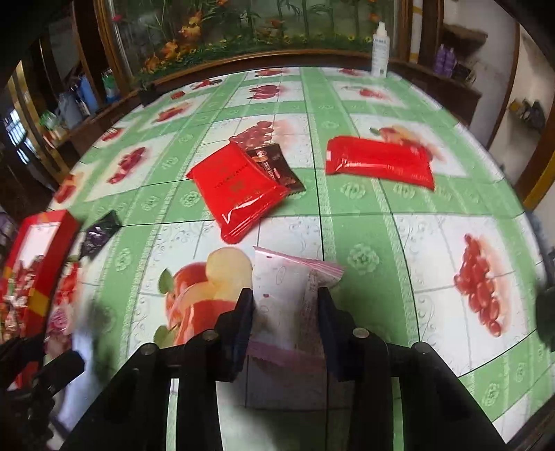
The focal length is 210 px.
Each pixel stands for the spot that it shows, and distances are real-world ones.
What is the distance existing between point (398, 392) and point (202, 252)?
0.166 metres

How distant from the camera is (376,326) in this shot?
114 millimetres

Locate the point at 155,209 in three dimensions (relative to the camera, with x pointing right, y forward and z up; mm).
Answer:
(-129, 186, 30)

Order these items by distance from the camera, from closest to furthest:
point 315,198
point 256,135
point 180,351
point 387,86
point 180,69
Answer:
point 180,351 → point 315,198 → point 256,135 → point 387,86 → point 180,69

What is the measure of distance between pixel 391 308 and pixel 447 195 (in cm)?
14.1

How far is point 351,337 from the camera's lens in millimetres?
75

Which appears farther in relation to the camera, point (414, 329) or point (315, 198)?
point (315, 198)

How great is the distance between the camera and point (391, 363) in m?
0.063

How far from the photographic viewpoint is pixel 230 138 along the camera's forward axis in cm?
24.1

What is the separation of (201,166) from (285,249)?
11.7 cm

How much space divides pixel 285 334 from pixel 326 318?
0.111 feet

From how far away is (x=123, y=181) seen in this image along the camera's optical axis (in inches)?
8.98

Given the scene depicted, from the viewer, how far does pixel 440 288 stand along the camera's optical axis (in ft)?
0.395

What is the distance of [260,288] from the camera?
124 mm

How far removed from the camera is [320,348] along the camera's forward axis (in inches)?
4.35

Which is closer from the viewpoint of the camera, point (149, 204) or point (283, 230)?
point (283, 230)

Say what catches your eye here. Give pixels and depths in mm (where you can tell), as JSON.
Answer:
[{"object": "brown packet", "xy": [278, 167], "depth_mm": 185}, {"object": "spray bottle", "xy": [380, 49]}]

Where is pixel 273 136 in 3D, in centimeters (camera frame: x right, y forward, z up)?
(-1.2, 23.4, 12.1)
